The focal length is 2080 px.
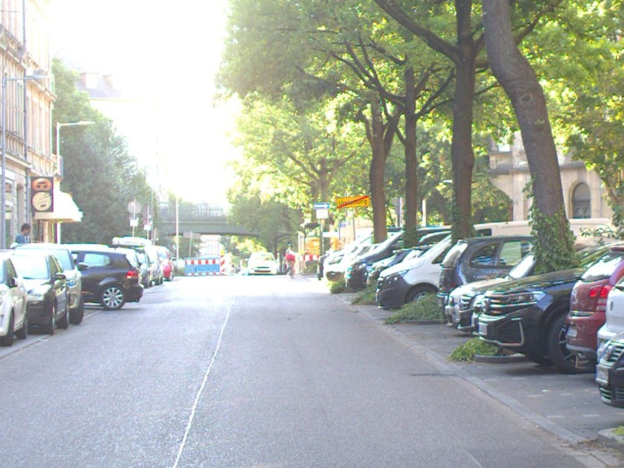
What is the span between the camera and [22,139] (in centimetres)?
7454

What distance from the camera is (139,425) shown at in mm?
17854

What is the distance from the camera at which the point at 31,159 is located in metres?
77.4

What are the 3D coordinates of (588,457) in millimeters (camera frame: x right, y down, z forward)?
(1971, 1588, 14765)

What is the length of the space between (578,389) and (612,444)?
5.99 m

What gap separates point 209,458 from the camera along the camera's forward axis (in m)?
15.0

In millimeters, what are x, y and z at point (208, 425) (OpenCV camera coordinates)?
(-881, 1621, 17693)

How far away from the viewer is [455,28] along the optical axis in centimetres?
4788

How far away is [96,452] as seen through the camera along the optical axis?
1557 centimetres

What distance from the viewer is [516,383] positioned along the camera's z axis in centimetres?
2278

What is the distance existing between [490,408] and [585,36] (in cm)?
3002

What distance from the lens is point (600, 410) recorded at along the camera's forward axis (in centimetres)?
1927

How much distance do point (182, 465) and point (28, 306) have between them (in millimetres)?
18756

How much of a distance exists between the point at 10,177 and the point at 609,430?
182 ft

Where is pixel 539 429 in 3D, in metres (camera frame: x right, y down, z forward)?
(1.91, 1.64, 17.42)

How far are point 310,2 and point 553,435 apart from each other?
1244 inches

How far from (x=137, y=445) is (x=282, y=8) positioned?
34.5m

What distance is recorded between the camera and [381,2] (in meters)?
42.9
